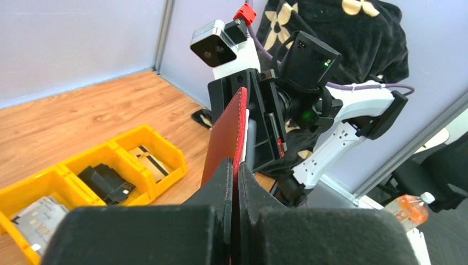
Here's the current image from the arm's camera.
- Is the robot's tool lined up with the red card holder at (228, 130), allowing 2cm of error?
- yes
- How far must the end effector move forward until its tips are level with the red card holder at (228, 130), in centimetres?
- 2.6cm ahead.
